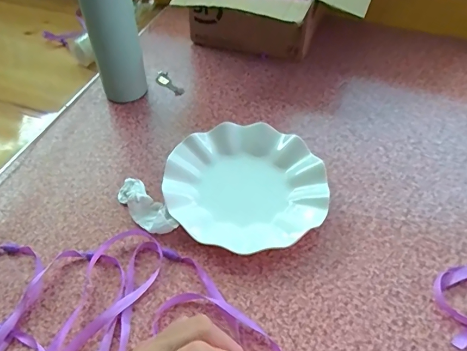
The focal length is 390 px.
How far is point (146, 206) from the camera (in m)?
0.436
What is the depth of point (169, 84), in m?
0.604
